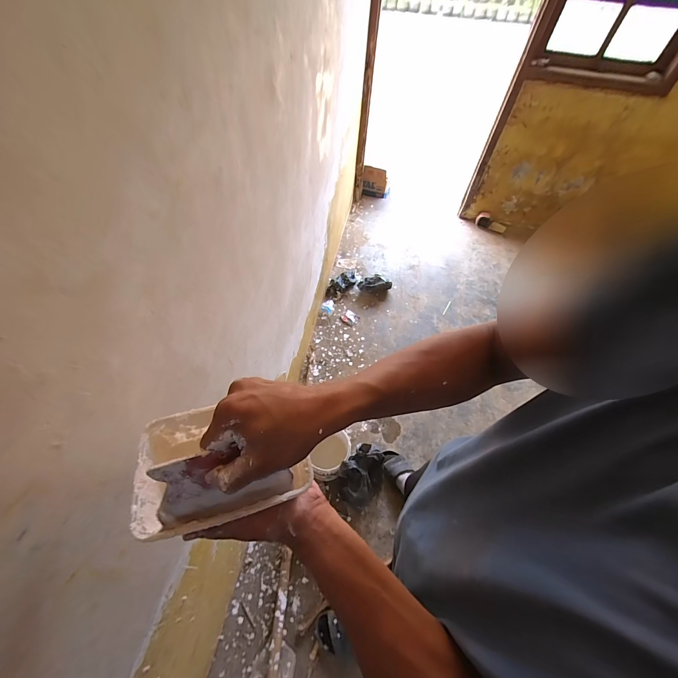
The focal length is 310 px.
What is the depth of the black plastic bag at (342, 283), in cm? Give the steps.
Opposite edges: (324, 295), (355, 275)
Real size: about 22.1 cm
Apparent size = sqrt((355 - 324)^2 + (295 - 275)^2) = 37 px
Distance = focal length * real size / apparent size = 310 * 22.1 / 37 = 185.2 cm
